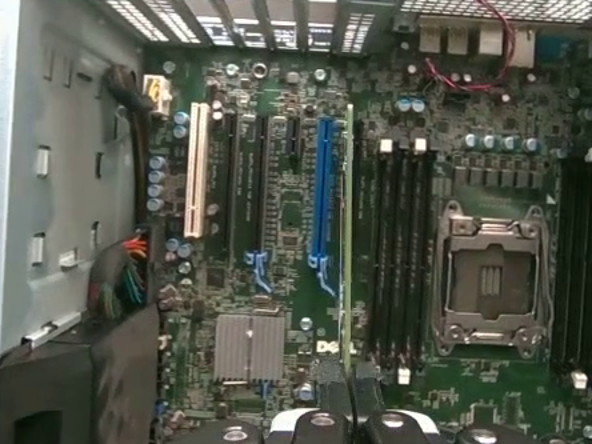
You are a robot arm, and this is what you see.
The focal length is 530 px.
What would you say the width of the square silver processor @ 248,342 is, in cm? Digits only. 4.4
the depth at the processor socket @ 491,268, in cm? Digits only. 35.1
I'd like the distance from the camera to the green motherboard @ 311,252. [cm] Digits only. 34.3
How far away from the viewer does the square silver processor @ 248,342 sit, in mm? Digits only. 343
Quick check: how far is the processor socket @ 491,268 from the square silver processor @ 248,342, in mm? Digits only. 168
